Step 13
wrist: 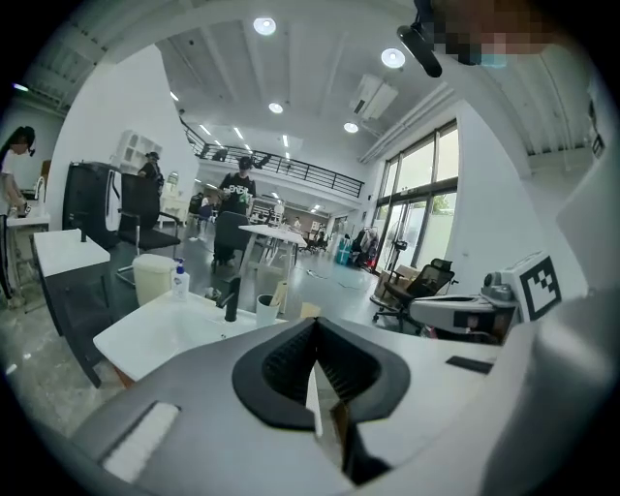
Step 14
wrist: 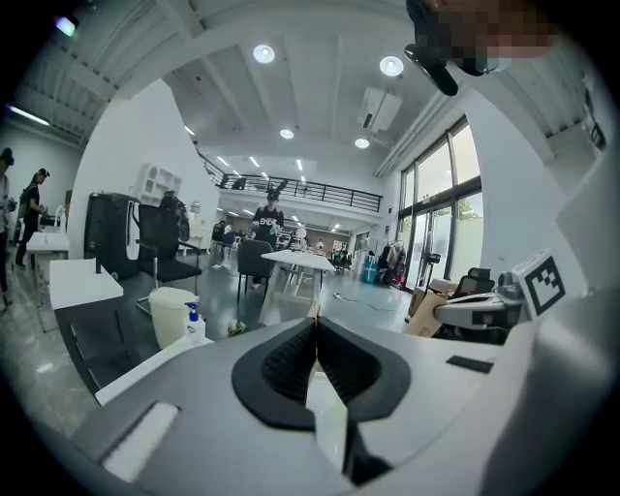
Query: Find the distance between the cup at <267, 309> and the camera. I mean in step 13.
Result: Estimated at 0.44 m.
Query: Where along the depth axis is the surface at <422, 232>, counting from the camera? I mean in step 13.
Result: Roughly 2.90 m.
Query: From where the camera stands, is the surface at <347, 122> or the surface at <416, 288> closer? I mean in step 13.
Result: The surface at <416, 288> is nearer.
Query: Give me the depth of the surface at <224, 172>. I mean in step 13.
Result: Close to 5.49 m.
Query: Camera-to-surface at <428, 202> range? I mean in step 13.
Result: About 2.81 m.
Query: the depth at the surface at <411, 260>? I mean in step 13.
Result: Approximately 3.09 m.
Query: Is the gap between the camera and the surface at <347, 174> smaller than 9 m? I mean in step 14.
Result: yes
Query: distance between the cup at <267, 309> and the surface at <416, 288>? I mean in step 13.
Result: About 2.09 m apart.
